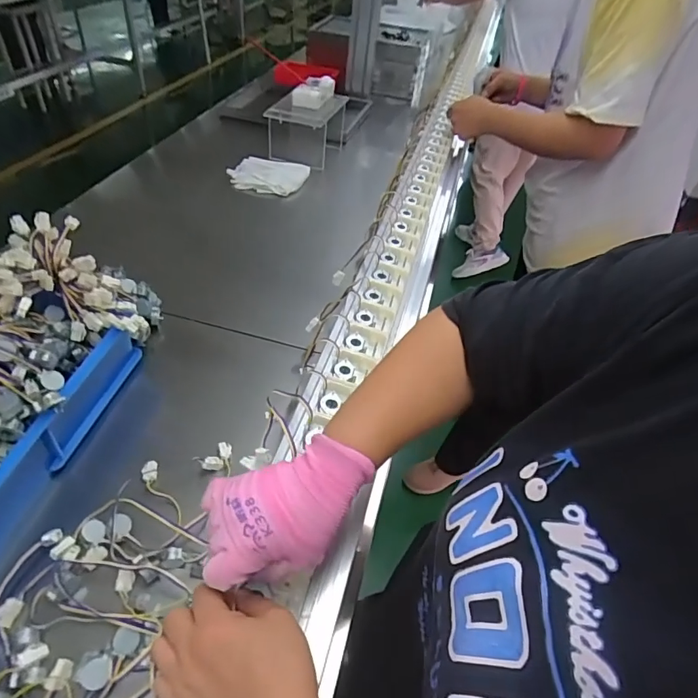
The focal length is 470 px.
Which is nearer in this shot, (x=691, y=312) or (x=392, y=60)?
(x=691, y=312)

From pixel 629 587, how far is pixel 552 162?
1043 millimetres

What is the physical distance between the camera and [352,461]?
13.24 inches

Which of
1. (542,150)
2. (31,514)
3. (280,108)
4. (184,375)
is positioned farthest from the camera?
(280,108)

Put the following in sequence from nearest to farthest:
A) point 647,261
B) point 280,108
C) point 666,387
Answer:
point 666,387
point 647,261
point 280,108

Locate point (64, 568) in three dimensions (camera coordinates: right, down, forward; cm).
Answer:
(-29.4, 22.7, 45.7)

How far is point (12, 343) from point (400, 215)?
0.605 metres

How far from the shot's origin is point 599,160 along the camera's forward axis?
96.2cm

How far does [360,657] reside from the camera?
1.234ft

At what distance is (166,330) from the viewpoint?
77.4 cm

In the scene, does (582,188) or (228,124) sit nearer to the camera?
(582,188)

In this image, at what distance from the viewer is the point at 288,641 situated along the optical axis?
278mm

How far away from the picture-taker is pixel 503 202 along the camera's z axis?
2.315m

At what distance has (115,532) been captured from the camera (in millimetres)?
493

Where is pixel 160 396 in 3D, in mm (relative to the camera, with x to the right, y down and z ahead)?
(-309, 78, 751)

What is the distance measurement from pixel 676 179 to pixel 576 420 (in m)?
1.059

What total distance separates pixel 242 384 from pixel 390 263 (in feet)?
1.033

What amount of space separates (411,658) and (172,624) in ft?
0.644

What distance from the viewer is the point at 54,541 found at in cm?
47.8

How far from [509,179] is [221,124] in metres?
1.392

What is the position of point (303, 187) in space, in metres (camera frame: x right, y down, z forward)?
(-0.115, -0.395, 1.190)

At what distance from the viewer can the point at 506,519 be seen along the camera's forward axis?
248 millimetres

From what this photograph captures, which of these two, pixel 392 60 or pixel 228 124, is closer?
pixel 228 124
